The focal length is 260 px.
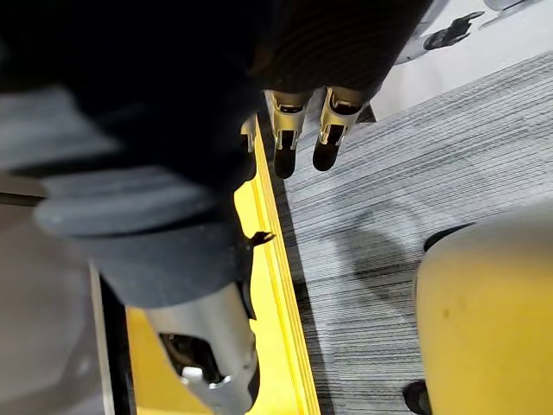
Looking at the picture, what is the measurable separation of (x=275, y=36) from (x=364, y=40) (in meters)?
0.025

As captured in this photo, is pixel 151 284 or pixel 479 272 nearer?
pixel 151 284

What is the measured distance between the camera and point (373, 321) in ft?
1.850

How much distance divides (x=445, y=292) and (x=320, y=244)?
1.492 feet

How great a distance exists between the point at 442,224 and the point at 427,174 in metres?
0.102

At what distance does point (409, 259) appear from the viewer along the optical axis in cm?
53.4

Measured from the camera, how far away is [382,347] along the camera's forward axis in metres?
0.552

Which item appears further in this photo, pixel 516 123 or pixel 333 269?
pixel 333 269

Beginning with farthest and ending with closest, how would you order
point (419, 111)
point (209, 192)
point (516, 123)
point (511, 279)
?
point (419, 111) → point (516, 123) → point (511, 279) → point (209, 192)

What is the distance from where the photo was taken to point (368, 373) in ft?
1.843

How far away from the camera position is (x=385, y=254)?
556 millimetres

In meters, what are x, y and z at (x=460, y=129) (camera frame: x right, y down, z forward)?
(0.361, -0.165, 0.481)

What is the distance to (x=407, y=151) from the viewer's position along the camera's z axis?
1.758 ft

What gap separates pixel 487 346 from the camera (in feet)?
0.463

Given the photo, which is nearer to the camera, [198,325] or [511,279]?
[198,325]

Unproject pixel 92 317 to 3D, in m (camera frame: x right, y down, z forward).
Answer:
(-0.575, 0.330, 0.867)

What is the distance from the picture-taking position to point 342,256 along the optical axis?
0.604 m

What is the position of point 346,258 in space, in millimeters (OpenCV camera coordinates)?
(185, 92, 598)

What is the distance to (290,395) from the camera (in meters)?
0.437

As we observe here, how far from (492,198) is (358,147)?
26.7 centimetres

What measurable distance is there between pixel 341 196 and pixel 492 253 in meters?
0.462

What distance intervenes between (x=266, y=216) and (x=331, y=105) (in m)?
0.373

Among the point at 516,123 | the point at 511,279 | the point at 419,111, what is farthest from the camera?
the point at 419,111
